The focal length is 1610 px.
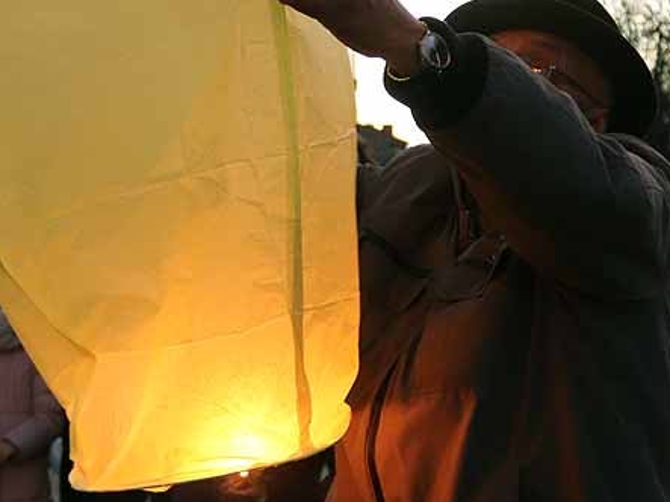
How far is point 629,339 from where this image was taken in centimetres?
258

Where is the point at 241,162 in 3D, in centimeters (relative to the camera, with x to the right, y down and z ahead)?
(-12, -11, 208)

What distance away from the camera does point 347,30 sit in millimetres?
2122

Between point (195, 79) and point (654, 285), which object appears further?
point (654, 285)

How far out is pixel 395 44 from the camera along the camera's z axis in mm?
2159

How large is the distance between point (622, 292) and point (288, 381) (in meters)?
0.62

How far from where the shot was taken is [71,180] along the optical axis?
2.02 meters

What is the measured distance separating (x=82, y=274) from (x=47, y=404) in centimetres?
447

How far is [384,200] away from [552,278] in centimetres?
41

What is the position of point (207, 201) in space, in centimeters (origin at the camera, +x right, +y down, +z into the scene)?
(-16, -6, 207)

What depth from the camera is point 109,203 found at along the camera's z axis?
2.03m

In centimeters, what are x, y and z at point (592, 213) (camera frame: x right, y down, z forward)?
(37, -5, 235)

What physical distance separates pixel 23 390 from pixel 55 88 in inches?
179

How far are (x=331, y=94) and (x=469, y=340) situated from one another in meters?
0.55

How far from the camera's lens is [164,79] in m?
2.03

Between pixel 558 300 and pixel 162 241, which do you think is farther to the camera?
pixel 558 300

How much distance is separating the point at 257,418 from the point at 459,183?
731mm

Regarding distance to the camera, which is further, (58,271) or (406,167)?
(406,167)

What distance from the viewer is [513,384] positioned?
257 centimetres

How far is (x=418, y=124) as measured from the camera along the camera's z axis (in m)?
2.22

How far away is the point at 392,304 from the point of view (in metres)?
2.73
